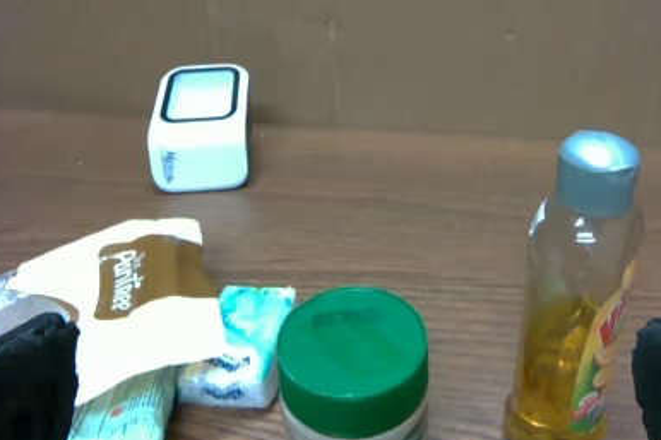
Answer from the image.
The real-world width of the white barcode scanner at (199, 124) is close to 0.092 m.
